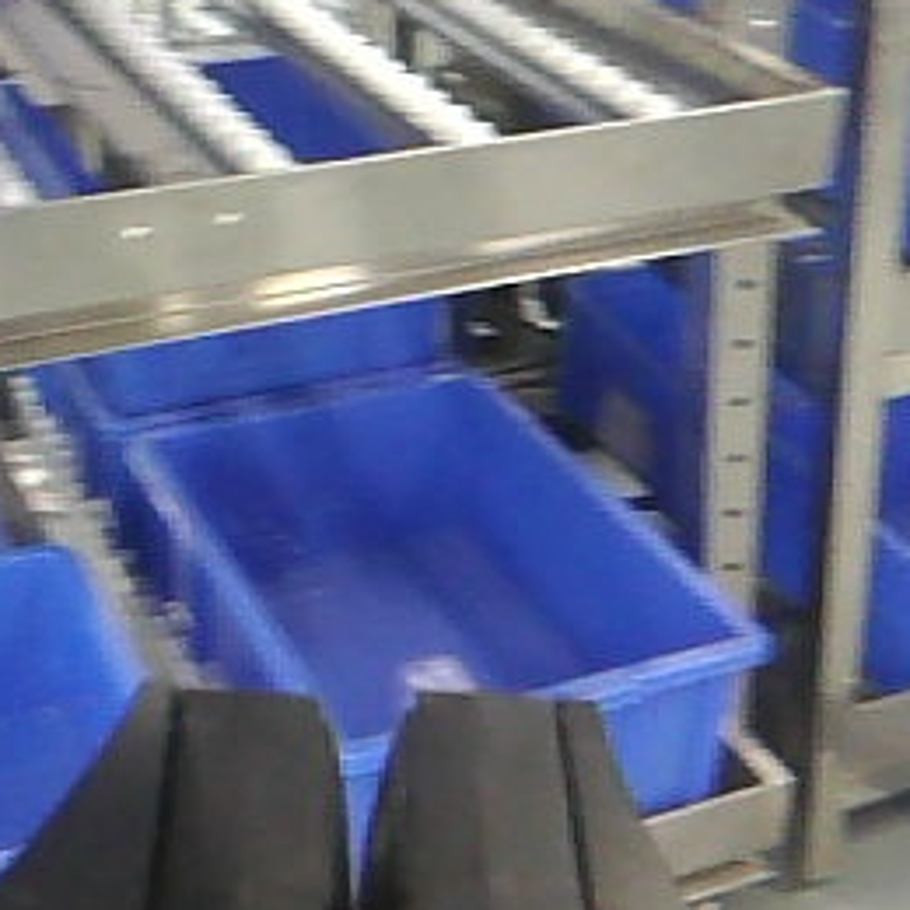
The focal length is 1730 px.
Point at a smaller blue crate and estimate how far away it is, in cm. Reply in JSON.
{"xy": [376, 544], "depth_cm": 160.0}
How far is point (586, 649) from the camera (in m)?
1.44
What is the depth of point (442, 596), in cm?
153.4
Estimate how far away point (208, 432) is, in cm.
149.5
